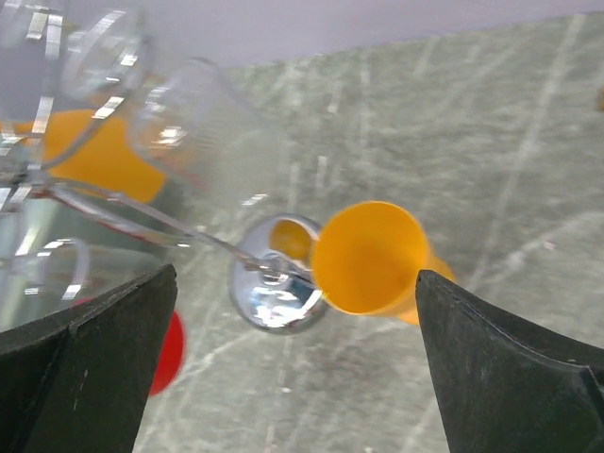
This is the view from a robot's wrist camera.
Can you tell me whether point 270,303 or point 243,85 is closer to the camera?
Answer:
I'd say point 270,303.
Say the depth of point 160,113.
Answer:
Roughly 219 mm.
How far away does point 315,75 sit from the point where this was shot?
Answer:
Looks like 574 mm.
